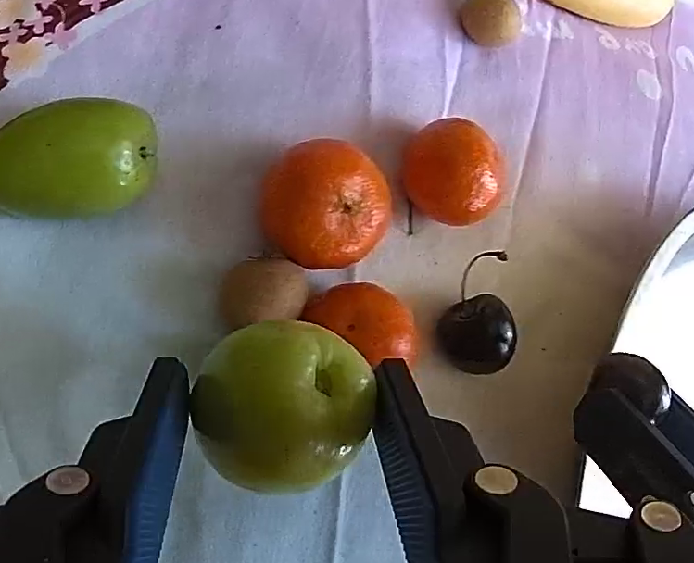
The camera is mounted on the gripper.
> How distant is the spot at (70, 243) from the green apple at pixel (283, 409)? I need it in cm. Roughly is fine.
Roughly 10 centimeters.
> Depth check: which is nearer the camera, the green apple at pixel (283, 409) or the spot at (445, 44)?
The green apple at pixel (283, 409).
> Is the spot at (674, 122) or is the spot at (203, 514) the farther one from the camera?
The spot at (674, 122).
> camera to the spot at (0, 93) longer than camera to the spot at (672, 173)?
Nope.
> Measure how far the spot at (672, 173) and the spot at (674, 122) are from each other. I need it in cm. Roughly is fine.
Roughly 3 centimeters.
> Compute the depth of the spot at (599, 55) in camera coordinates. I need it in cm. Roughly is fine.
Roughly 24 centimeters.
